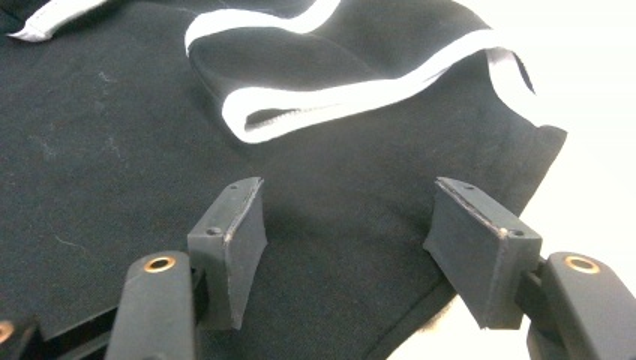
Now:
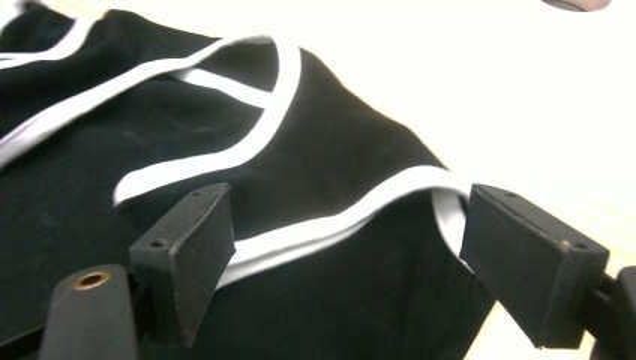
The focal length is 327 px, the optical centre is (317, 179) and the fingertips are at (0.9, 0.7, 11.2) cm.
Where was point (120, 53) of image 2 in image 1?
out of view
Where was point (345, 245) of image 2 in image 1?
[410, 102]
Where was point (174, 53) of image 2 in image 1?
out of view
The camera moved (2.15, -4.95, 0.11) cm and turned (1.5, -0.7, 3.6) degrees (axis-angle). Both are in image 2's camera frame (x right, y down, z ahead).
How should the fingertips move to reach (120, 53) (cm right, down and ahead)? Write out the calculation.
Match in image 1: out of view, so can't triangulate
Depth by eye ≈ 19.5 cm
Right of the camera = (x - centre x) · depth / focal length = (120 - 317) · 19.5 / 327 = -11.7 cm
Down from the camera = (y - centre y) · depth / focal length = (53 - 179) · 19.5 / 327 = -7.5 cm
From the fingertips = (right, down, depth) - fingertips = (-11.7, -7.5, 19.5) - (0.9, 0.7, 11.2) = (-12.6, -8.2, 8.3) cm
Between the fingers? no
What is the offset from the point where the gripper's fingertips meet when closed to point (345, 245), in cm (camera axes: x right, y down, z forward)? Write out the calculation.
Match in image 1: (410, 102)
Lens distortion: small
With the camera's turn undone = (410, 102) rotated by (-1.5, 0.7, -3.6) degrees = (409, 105)
Parallax in y = 105 - 245 = -140 px
Pixels from centre = 105 - 179 = -74 px
Depth = (focal length · move down - pixels from centre · move ahead) / parallax = (327 · (-4.95) - (-74) · 0.11) / (-140) = (-1618.65 - (-8.14)) / (-140) = -1610.51 / (-140) = 11.5 cm
Right of the camera = (x - centre x) · depth / focal length = (345 - 317) · 11.5 / 327 = 1.0 cm
Down from the camera = (y - centre y) · depth / focal length = (245 - 179) · 11.5 / 327 = 2.3 cm
From the fingertips = (right, down, depth) - fingertips = (1.0, 2.3, 11.5) - (0.9, 0.7, 11.2) = (0.1, 1.6, 0.3) cm
Between the fingers? maybe
